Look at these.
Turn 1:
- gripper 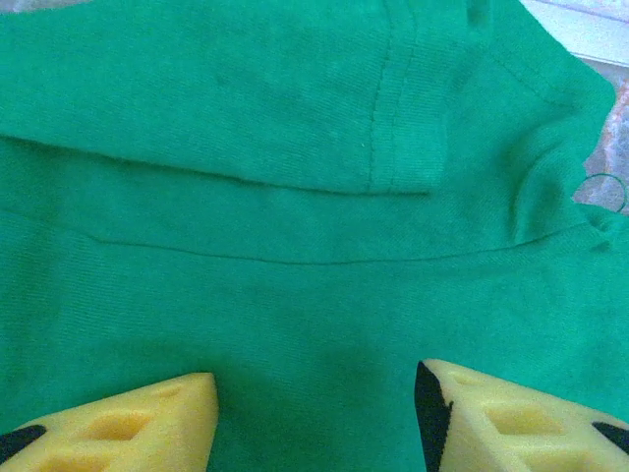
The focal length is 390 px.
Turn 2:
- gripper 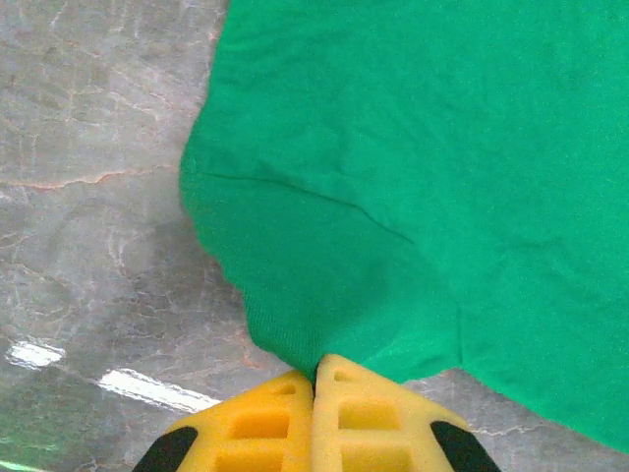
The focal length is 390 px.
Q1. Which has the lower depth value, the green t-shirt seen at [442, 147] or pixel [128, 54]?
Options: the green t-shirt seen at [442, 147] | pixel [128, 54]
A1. pixel [128, 54]

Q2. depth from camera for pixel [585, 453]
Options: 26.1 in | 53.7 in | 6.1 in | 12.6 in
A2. 12.6 in

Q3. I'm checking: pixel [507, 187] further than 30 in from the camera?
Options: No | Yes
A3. No

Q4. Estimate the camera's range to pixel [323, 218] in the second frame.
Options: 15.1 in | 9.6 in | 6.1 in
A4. 9.6 in

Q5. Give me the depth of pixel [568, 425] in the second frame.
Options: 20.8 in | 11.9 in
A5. 11.9 in

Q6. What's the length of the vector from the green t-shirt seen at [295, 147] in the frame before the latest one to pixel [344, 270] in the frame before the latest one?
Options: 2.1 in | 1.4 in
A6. 1.4 in

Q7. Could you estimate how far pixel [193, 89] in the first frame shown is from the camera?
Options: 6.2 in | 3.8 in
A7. 3.8 in

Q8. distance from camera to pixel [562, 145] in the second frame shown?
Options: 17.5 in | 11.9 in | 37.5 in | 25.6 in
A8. 11.9 in

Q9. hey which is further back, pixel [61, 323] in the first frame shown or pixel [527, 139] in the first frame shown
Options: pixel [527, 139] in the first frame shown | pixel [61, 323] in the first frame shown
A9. pixel [527, 139] in the first frame shown

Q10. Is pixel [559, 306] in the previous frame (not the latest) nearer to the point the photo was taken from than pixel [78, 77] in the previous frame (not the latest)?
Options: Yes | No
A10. No

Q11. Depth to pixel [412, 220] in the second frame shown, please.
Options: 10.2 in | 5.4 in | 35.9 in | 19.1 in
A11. 10.2 in

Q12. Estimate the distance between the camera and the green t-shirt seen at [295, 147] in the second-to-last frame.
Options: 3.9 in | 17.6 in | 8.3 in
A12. 3.9 in

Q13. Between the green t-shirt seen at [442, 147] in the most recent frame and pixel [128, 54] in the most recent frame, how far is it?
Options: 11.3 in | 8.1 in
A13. 8.1 in

